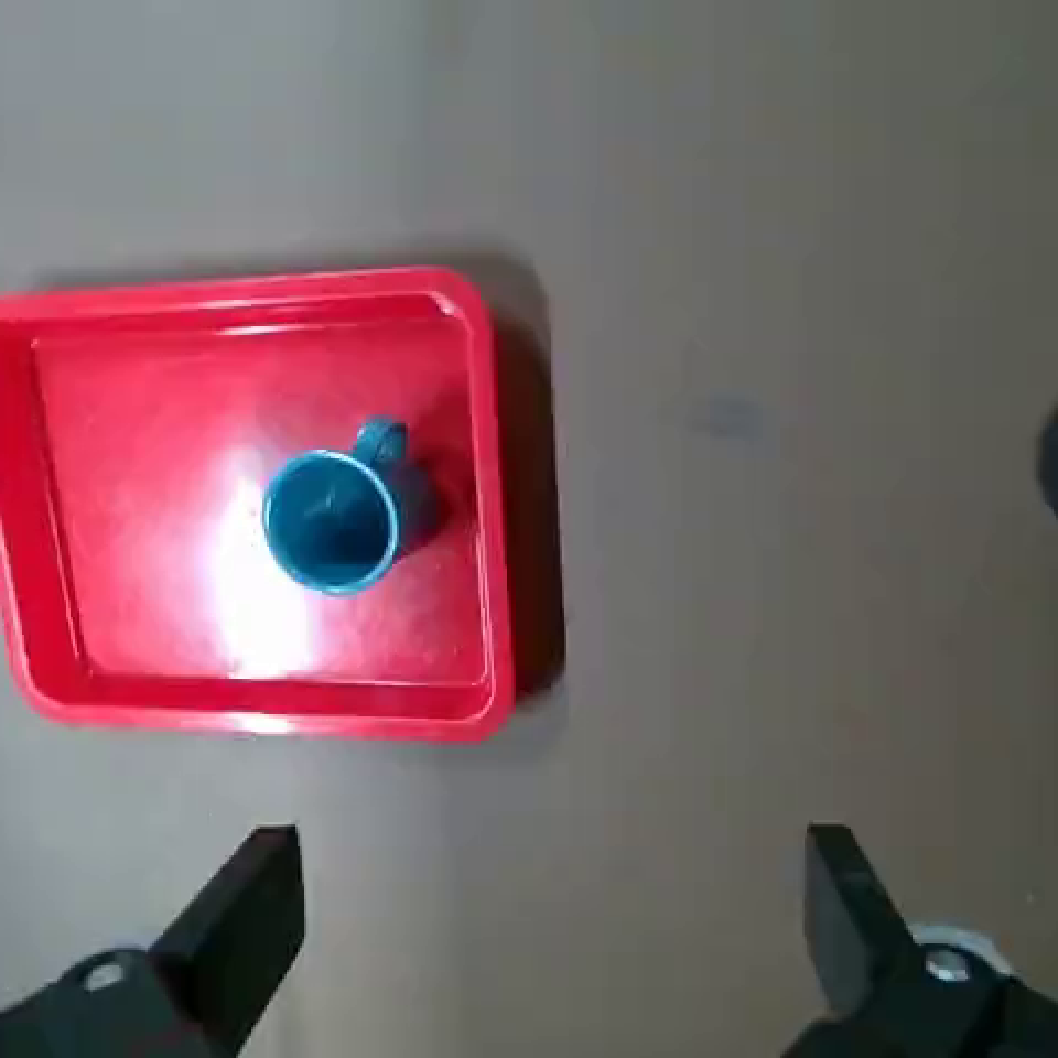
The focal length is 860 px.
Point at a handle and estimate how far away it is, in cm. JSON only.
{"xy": [380, 446], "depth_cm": 44.0}
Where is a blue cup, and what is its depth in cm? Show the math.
Location: (342, 516)
Edges: (272, 552), (424, 476)
Apparent size = √((424 − 272)² + (552 − 476)²) = 170 px
Physical size ≈ 9.0 cm
Depth = focal length × physical size / apparent size = 860 × 9.0 / 170 = 45.5 cm
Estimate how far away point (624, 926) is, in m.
0.53
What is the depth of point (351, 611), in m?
0.52
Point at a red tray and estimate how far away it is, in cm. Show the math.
Location: (135, 413)
Edges: (219, 280), (247, 731)
Apparent size = √((247 − 219)² + (731 − 280)²) = 452 px
Physical size ≈ 26.3 cm
Depth = focal length × physical size / apparent size = 860 × 26.3 / 452 = 50.0 cm
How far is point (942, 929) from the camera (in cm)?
49.5
